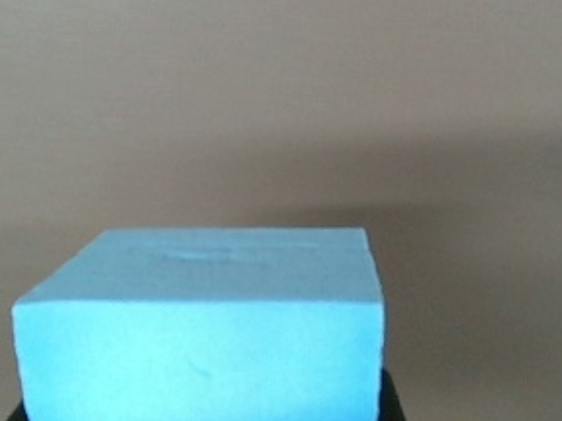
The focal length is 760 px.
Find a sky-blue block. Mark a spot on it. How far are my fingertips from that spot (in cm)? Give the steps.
Where the fingertips would meet: pixel (221, 404), depth ≈ 16.4 cm
Sky-blue block: pixel (198, 365), depth ≈ 11.9 cm
Ahead = object depth − fingertip depth = 11.9 − 16.4 = -4.5 cm
Right of the fingertips ≈ -0.1 cm
Down from the fingertips ≈ -2.3 cm
Straight-line distance = √(ahead² + right² + down²) = √((-4.5)² + (-0.1)² + (-2.3)²) = 5.1 cm
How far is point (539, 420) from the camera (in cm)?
31.5
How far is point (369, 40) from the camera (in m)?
0.294
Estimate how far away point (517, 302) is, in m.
0.308
